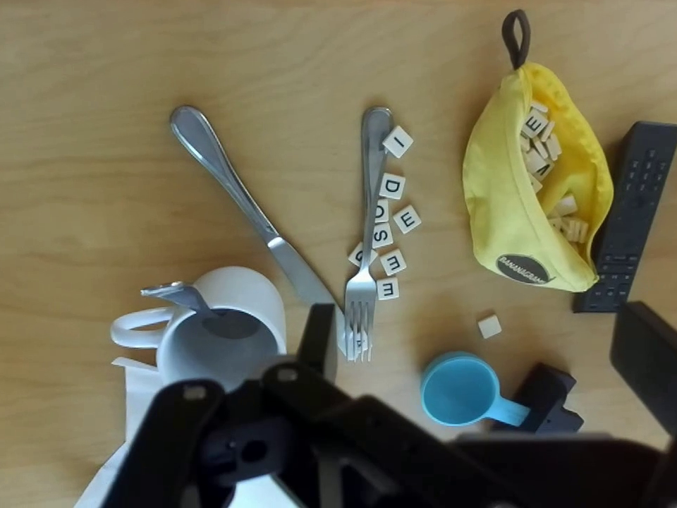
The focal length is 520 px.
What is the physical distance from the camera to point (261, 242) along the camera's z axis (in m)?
0.43

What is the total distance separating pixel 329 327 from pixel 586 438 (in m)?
0.07

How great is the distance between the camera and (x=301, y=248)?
17.04 inches

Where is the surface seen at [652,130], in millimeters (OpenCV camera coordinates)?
(251, -99, 396)

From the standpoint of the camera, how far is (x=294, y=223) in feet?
1.40

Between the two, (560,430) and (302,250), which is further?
(560,430)

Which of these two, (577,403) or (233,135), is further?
(577,403)

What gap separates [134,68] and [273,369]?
33.1cm

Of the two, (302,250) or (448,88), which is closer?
(448,88)

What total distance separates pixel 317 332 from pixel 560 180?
1.126 ft

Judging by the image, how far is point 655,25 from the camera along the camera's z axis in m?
0.40

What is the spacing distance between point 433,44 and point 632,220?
0.738 feet

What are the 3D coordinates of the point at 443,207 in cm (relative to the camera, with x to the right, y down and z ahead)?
(8.9, -4.0, 43.1)

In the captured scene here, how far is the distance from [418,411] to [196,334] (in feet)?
0.74

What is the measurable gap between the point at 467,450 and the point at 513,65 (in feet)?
1.13

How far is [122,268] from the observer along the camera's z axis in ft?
1.40

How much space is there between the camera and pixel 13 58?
0.37 metres

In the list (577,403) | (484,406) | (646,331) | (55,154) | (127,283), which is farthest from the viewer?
(577,403)

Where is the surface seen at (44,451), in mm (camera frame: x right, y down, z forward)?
(-254, 171, 471)

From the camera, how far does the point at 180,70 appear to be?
382 mm

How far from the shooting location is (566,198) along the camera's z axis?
425mm

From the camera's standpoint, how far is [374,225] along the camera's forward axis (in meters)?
0.43

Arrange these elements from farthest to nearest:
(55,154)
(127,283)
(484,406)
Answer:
(484,406), (127,283), (55,154)
